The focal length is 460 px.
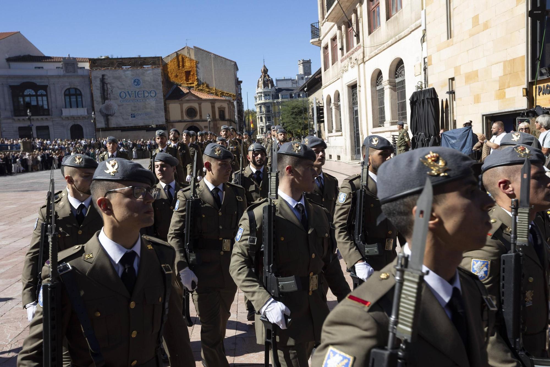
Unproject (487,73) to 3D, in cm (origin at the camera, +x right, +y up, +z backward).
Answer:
(586, 303, -1277)

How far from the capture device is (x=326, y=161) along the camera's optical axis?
103ft

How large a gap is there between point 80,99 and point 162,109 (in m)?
10.6

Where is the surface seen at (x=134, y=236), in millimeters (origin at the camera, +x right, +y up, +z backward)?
(-825, -311, -2717)

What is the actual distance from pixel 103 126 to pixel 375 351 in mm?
61998

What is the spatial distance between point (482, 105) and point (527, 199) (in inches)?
466

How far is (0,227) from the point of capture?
12094 mm

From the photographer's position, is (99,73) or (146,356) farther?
(99,73)

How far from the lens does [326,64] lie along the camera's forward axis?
115ft

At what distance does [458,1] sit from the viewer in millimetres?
13750

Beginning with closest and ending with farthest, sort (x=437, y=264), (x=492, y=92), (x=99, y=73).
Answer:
(x=437, y=264)
(x=492, y=92)
(x=99, y=73)

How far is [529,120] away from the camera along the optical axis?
1048 cm

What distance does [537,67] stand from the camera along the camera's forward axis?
11.0 meters

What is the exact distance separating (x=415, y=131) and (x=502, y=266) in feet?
49.1

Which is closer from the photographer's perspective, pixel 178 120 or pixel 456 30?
pixel 456 30

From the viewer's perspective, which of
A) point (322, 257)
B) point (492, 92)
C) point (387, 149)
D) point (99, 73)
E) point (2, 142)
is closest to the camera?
point (322, 257)

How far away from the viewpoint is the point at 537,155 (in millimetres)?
3113

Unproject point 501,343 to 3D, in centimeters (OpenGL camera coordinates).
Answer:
(112, -79, -229)

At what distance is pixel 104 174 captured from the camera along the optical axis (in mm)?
2752

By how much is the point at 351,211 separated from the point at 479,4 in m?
10.7

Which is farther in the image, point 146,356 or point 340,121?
point 340,121

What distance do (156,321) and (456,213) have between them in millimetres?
1753

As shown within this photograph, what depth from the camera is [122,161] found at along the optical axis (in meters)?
2.81
